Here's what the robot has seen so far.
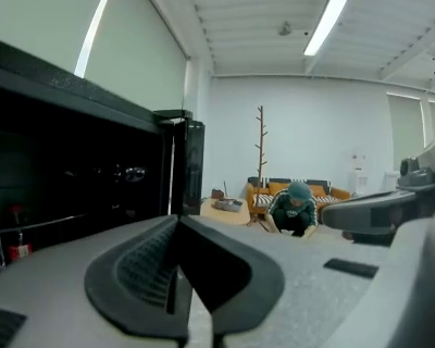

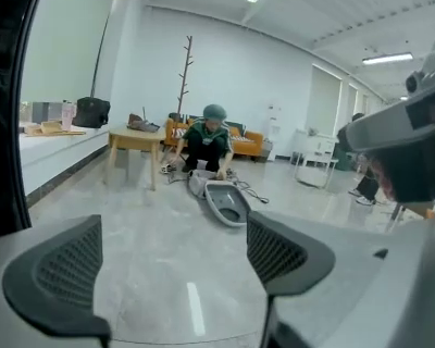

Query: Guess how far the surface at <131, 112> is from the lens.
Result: ~2.62 m
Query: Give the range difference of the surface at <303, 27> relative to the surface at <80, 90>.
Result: ~1.40 m
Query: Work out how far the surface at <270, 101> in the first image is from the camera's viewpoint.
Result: ~3.19 m
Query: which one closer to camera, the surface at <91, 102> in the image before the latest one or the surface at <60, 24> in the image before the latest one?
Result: the surface at <91, 102> in the image before the latest one
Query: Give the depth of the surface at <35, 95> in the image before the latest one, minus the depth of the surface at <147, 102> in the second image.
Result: -2.60 m
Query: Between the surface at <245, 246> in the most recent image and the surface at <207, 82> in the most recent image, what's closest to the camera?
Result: the surface at <245, 246> in the most recent image
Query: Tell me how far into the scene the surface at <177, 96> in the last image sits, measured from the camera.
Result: ~2.82 m
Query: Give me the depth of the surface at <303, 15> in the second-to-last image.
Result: ~1.56 m
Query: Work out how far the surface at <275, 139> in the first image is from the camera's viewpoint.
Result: ~3.25 m
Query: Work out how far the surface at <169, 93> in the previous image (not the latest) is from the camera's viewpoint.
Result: ~1.76 m
